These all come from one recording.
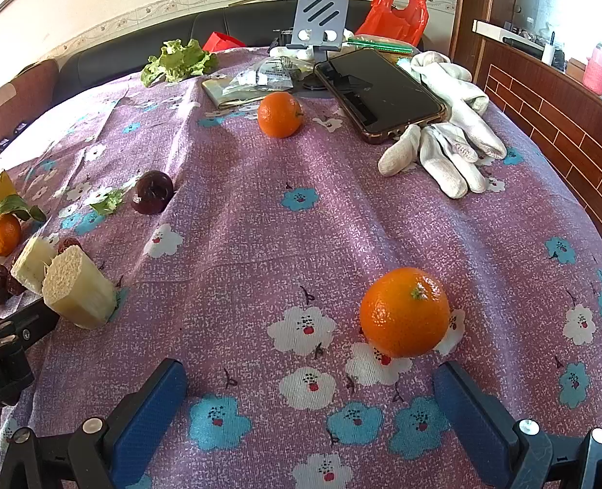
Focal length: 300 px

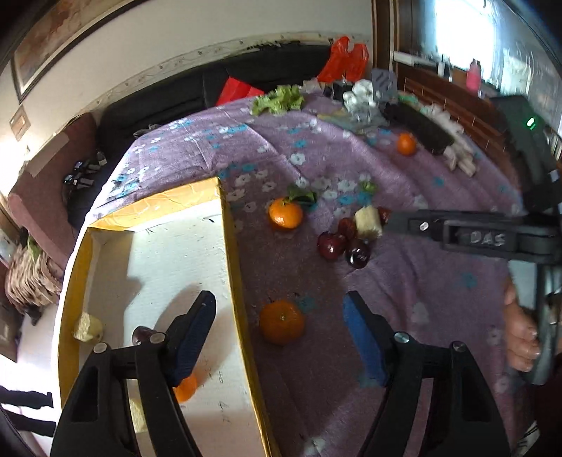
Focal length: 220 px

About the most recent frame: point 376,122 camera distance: 35 cm.
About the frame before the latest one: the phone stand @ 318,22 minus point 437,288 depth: 16 cm.
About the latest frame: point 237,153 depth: 35 cm.
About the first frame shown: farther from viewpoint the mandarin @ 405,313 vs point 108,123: Point 108,123.
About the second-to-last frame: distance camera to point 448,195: 18 cm.
